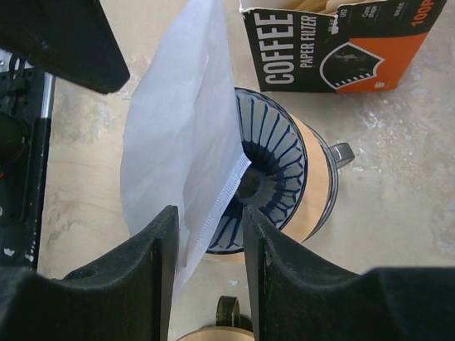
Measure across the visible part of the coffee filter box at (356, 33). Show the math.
True size: about 13.1 cm
Endpoints: (247, 33), (427, 33)
Size in the image = 427 - 247 = 180 px
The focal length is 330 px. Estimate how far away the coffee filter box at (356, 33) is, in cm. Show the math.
Distance = focal length * true size / size in the image = 330 * 13.1 / 180 = 24.0 cm
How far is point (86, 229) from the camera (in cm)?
36.4
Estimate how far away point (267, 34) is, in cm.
25.0
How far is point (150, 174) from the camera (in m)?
0.148
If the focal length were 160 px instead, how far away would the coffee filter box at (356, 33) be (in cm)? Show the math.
Distance = focal length * true size / size in the image = 160 * 13.1 / 180 = 11.6 cm
